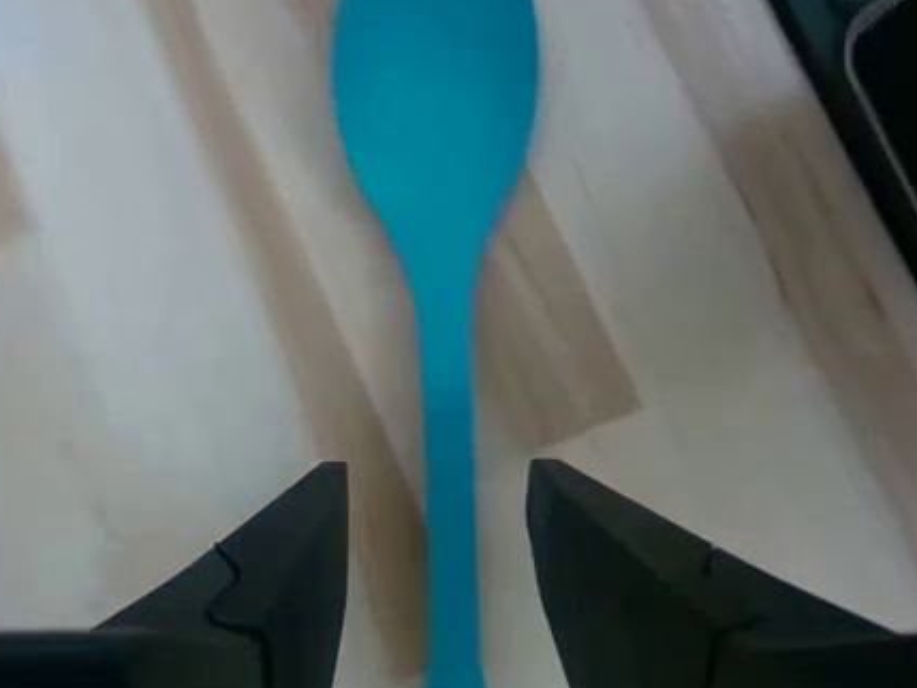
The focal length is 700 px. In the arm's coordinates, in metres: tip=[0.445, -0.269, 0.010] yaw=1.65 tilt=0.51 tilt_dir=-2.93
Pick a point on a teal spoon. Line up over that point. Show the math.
Teal spoon: at (434, 110)
Spot straight below the gripper: (447, 492)
Error right in the image ≈ -0.002 m
Error up in the image ≈ 0.064 m
Image right, in the arm's axes = (cos(yaw), sin(yaw)) = (cos(1.65), sin(1.65)) = (-0.079, 0.997)
Image up, in the arm's axes = (-sin(yaw), cos(yaw)) = (-0.997, -0.079)
Move = error right × image right + error up × image up = -0.002 × (-0.079, 0.997) + 0.064 × (-0.997, -0.079) = (-0.064, -0.007) m
Target = tip + move = (0.445, -0.269) + (-0.064, -0.007) = (0.381, -0.276) m
Length of the move = √((-0.064)² + (-0.007)²) = 0.064 m
Lined up to begin with (within 0.02 m)? 0.064 ≥ 0.02, so no
